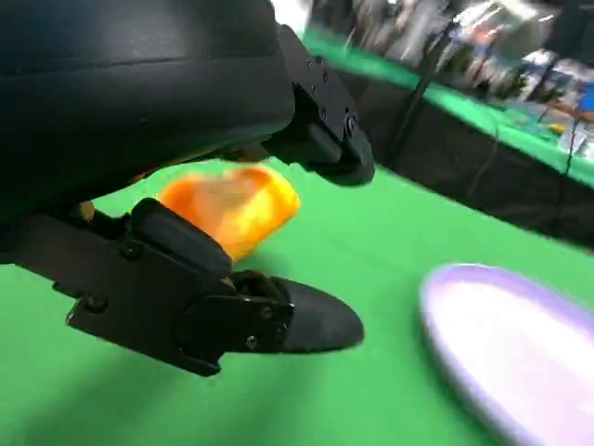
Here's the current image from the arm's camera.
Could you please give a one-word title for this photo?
Robotics

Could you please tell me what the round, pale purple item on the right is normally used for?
Serving or holding food

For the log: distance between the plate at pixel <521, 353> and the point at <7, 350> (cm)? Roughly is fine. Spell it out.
thirty-two centimetres

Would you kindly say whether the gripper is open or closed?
It is open

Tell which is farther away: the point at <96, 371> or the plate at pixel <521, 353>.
the plate at pixel <521, 353>

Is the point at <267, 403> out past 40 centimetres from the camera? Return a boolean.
false

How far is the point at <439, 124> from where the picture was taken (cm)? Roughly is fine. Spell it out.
ninety-two centimetres

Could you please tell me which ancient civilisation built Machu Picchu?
The Inca civilisation

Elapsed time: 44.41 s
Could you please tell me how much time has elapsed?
44.41 s

